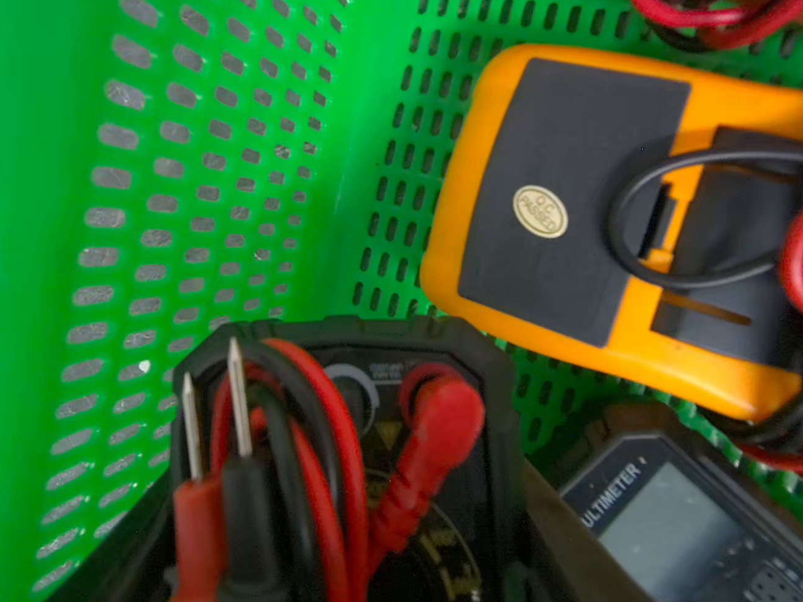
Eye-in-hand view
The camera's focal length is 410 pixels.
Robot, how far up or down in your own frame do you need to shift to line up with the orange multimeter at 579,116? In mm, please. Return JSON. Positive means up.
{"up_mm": 72}

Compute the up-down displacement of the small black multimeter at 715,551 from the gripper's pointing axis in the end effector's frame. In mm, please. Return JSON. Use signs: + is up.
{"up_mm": -3}

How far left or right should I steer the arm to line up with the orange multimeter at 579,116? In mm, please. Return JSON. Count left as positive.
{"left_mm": -50}

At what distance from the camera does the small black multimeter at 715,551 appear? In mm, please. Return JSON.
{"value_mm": 86}

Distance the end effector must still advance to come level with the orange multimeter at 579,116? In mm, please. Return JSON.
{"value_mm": 31}

